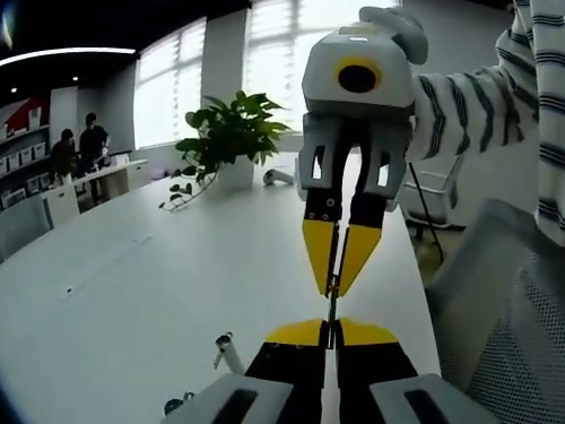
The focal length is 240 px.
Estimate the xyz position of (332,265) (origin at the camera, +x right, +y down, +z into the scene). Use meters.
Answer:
(0.030, 0.033, 0.141)

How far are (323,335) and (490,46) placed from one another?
9.186ft

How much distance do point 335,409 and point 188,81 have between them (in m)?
3.563

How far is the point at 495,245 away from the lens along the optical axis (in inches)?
7.62

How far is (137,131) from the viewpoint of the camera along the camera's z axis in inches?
134.96

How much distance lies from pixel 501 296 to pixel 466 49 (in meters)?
2.514

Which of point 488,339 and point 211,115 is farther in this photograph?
point 211,115

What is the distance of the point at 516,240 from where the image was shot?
165 millimetres

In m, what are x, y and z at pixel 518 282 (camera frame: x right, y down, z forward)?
(0.242, 0.076, 0.150)

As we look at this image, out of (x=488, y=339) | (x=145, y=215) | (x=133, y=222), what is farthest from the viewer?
(x=145, y=215)

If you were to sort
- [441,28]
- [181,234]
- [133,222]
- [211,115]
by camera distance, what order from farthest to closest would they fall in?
[441,28] → [211,115] → [133,222] → [181,234]

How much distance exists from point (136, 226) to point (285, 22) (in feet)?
8.636

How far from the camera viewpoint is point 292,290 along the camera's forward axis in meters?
0.324

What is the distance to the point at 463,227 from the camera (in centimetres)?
187.8

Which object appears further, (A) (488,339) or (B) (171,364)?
(B) (171,364)

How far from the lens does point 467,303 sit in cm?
20.7

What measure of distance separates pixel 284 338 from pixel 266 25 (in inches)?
118.84

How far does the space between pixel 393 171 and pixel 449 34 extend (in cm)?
255.0

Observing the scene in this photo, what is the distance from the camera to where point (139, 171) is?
9.134 feet

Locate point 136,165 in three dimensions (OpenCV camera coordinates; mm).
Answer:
(-1994, -606, 2734)

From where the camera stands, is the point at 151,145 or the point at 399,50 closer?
the point at 399,50

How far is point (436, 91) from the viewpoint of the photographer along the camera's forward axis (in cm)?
19.1

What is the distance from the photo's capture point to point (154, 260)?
0.414 m
